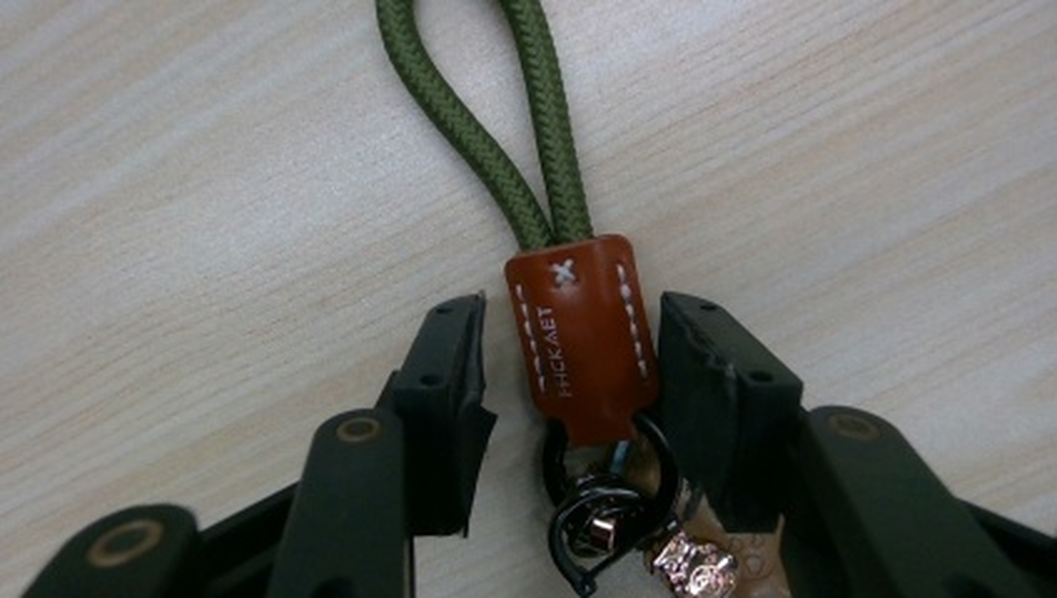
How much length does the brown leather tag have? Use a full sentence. Lengthwise, the brown leather tag comes in at around 0.03 meters.
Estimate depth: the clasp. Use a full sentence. The distance from the camera to the clasp is 0.09 meters.
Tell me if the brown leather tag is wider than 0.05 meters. no
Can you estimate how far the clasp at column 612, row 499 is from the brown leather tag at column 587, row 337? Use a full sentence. The distance from the brown leather tag to the clasp is 0.03 meters.
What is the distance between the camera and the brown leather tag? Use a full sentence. By my estimate, the brown leather tag is 0.10 meters from the camera.
